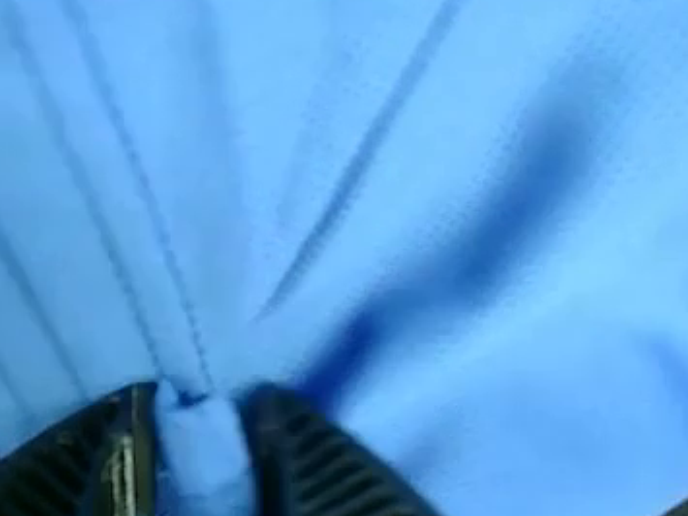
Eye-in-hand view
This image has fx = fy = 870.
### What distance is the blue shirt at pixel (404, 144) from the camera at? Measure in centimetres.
Its depth is about 12.8 centimetres.

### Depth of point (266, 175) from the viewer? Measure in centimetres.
The camera is 12.2 centimetres from point (266, 175).

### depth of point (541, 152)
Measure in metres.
Around 0.134 metres.

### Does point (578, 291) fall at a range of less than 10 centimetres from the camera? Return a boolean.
false

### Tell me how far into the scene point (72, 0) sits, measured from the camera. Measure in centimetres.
Somewhere near 10.7 centimetres.

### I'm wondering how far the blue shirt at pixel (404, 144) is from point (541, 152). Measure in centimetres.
That's roughly 2.1 centimetres.

